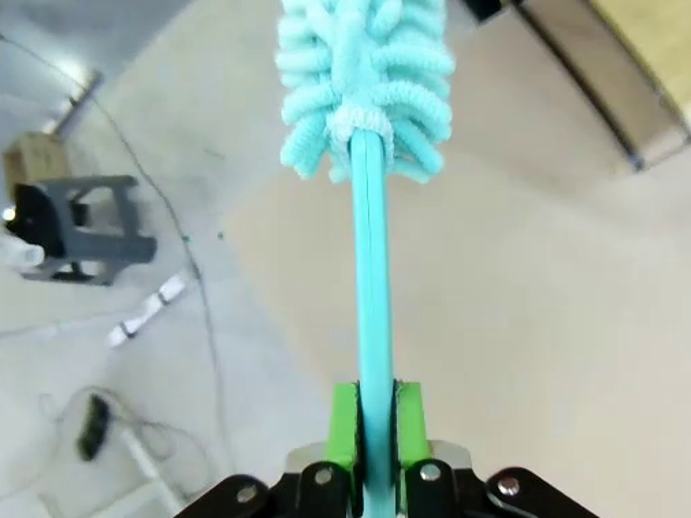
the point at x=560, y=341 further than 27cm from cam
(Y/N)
Y.

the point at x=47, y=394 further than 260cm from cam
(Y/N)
N.

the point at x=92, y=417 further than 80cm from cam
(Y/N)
Y.

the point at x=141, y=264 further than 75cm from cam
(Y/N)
Y.

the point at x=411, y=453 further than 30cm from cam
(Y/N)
N.

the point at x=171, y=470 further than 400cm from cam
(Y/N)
N.

